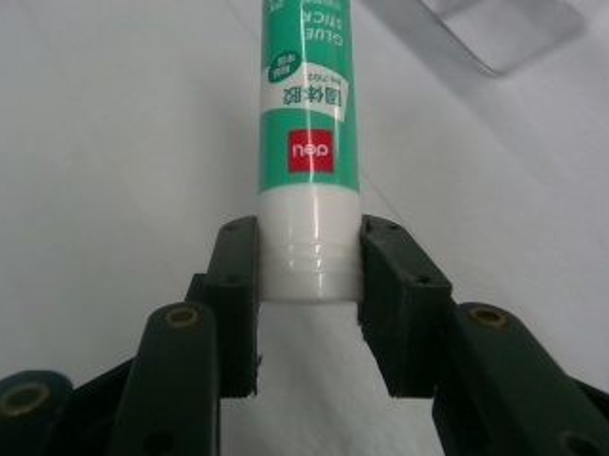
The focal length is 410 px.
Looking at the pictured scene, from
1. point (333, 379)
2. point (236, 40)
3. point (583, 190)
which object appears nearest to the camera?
point (333, 379)

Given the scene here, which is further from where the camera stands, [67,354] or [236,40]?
[236,40]

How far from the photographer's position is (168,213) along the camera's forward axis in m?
0.173

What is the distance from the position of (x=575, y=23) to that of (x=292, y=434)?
0.225 m

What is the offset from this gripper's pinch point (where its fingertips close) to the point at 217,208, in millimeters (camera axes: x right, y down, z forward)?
(-37, -17, 62)

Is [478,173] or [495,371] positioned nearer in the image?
[495,371]

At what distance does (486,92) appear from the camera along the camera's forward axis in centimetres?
19.5

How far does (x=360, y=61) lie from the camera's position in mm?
199

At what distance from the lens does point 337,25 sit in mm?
92

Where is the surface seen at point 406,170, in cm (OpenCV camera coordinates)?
(4.3, -2.5, 18.1)

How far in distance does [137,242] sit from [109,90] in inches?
3.18

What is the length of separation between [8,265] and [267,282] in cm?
14.6

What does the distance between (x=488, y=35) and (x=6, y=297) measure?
24.6cm

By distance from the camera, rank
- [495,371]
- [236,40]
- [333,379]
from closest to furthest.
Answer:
[495,371] < [333,379] < [236,40]

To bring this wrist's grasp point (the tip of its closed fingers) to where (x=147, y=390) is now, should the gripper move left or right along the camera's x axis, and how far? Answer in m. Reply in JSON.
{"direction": "left", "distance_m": 0.020}

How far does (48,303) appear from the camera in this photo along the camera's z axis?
16.0 cm

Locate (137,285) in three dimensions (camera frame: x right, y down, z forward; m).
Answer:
(-0.068, 0.024, 0.163)

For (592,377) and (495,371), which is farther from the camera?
(592,377)

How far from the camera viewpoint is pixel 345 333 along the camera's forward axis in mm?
159

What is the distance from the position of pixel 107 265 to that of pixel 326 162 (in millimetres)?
124

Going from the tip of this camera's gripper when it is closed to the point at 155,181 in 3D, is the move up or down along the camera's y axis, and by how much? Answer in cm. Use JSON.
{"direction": "up", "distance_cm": 2.9}

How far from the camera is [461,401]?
0.065m

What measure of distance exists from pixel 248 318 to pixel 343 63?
58mm

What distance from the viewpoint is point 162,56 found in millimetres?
200

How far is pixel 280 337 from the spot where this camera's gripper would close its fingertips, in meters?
0.057

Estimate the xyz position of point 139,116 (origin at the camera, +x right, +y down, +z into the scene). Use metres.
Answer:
(-0.078, -0.052, 0.188)

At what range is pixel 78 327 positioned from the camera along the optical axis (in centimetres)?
15.8
